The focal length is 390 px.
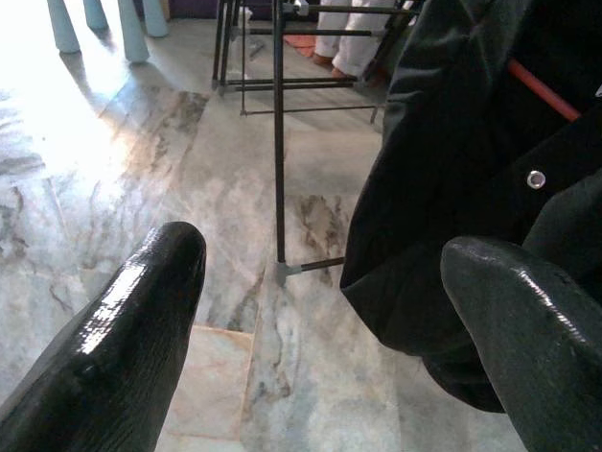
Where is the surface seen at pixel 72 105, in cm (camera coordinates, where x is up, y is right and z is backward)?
(37.4, -70.7, -121.2)

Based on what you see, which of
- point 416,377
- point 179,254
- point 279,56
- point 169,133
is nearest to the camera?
point 179,254

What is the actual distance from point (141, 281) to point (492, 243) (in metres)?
0.073

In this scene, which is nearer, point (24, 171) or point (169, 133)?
point (24, 171)

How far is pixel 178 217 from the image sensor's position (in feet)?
3.238

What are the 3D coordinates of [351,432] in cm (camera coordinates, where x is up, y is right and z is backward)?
(-38.2, 9.4, -72.1)

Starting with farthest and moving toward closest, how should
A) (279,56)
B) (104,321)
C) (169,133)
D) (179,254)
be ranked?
(169,133), (279,56), (179,254), (104,321)

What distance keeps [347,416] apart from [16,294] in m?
0.707

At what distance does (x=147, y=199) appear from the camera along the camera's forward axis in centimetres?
101.2

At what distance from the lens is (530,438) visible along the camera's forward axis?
6.8cm

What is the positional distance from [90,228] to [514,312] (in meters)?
1.011

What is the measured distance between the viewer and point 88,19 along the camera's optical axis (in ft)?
4.990

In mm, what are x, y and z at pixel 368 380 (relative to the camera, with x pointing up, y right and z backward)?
(-312, 138, -788)

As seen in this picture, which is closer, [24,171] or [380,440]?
[380,440]

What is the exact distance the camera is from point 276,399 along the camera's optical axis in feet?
2.431

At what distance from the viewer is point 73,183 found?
3.315 ft

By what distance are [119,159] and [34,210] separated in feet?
0.813

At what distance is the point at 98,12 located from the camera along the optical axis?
151.6cm

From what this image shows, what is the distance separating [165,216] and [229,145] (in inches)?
12.63

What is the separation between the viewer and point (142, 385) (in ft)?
0.213

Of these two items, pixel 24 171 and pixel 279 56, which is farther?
pixel 24 171

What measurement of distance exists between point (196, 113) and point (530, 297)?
1.304 meters

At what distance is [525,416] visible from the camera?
6.9 centimetres
